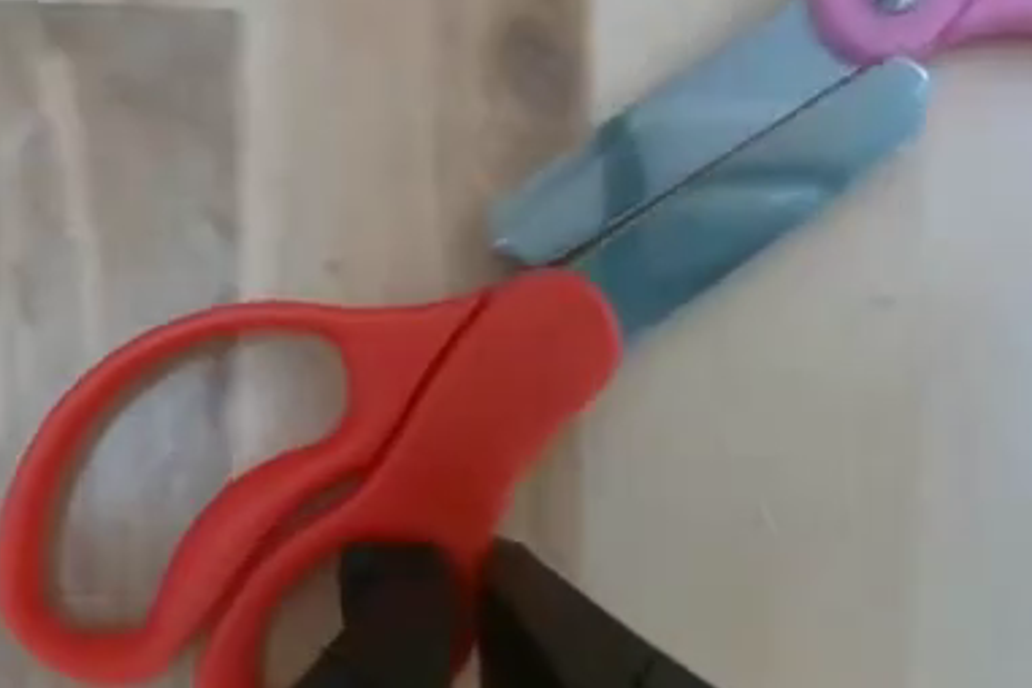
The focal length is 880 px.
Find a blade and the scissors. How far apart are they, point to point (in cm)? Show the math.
Blade: pixel (784, 177), depth ≈ 9.7 cm
Scissors: pixel (729, 155), depth ≈ 9.7 cm
Gap in the image plane ≈ 0.7 cm
Depth gap = 9.7 - 9.7 = 0.0 cm
Straight-line distance = sqrt(gap in the image plane^2 + depth gap^2) = sqrt(0.7^2 + 0.0^2) = 0.7 cm
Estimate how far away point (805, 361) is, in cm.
10.2
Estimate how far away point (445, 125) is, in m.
0.100
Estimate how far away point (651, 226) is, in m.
0.098
